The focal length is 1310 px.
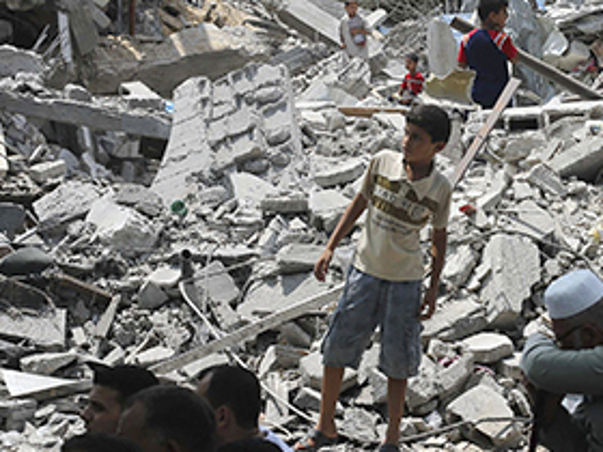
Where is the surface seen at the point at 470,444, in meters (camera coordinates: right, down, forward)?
(0.92, 1.20, 7.09)

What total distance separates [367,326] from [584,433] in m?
2.28

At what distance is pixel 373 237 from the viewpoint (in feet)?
21.0

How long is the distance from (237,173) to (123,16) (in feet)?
39.9

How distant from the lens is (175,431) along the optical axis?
10.0 ft

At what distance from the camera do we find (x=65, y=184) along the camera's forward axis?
11606 millimetres

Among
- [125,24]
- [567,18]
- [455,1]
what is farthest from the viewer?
[455,1]

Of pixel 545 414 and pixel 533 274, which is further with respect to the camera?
pixel 533 274

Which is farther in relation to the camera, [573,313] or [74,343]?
[74,343]

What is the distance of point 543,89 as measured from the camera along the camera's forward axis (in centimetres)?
1270

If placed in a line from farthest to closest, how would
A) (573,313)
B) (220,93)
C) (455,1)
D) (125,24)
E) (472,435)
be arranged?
(455,1) > (125,24) > (220,93) > (472,435) > (573,313)

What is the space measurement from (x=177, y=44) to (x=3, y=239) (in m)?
12.3

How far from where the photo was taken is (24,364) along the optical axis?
783 cm

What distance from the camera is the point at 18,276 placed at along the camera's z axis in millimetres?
8540

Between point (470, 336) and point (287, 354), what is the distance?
111cm

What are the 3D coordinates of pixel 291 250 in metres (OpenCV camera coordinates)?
(-0.06, 0.16, 8.53)

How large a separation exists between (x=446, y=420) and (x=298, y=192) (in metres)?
2.77

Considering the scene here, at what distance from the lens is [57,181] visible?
12.4 metres

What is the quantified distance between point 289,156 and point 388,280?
4.56 meters

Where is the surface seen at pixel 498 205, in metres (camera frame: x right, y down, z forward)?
(1.34, -0.14, 8.83)

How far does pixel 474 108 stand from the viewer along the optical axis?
11.0 m

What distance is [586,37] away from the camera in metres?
15.2
